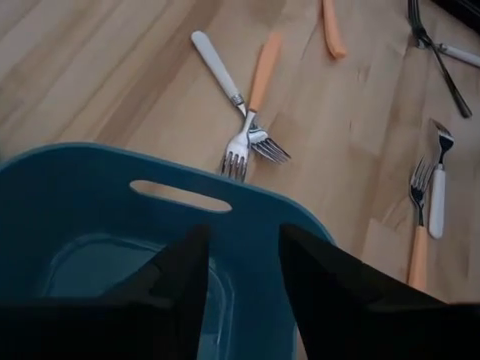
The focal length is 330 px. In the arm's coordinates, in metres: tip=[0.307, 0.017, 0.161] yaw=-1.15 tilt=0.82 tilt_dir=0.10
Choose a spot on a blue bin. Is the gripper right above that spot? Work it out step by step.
Blue bin: at (53, 230)
Going straight down, the gripper lands at: (164, 290)
Gap right in the picture ≈ -0.082 m
Gap up in the picture ≈ 0.031 m
Picture right, in the arm's axes = (cos(yaw), sin(yaw)) = (cos(-1.15), sin(-1.15)) = (0.408, -0.913)
Picture up, in the arm's axes = (-sin(yaw), cos(yaw)) = (0.913, 0.408)
Move = gap right * picture right + gap up * picture up = -0.082 * (0.408, -0.913) + 0.031 * (0.913, 0.408) = (-0.005, 0.088) m
New position = tip + move = (0.307, 0.017) + (-0.005, 0.088) = (0.302, 0.105) m
Length of the move = sqrt((-0.005)^2 + 0.088^2) = 0.088 m
Lined up (within 0.02 m)? 0.088 >= 0.02, so no
